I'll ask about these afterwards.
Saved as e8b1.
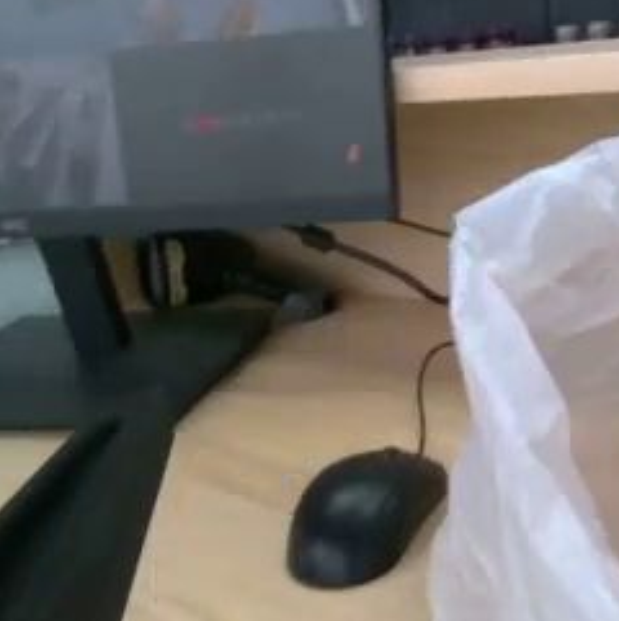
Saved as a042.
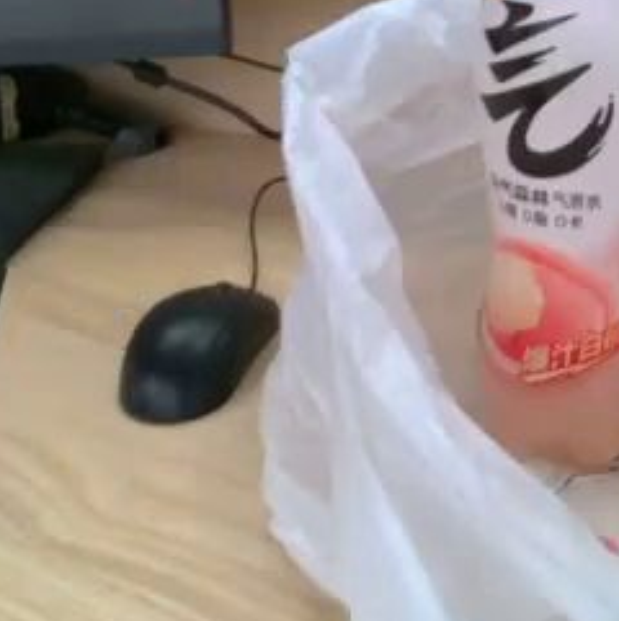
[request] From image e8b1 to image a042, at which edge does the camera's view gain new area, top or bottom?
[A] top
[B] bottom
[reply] B
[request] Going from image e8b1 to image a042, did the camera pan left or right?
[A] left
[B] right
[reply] B
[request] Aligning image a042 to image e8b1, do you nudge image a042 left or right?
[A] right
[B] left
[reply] A
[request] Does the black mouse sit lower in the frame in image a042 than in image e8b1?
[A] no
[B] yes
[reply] A
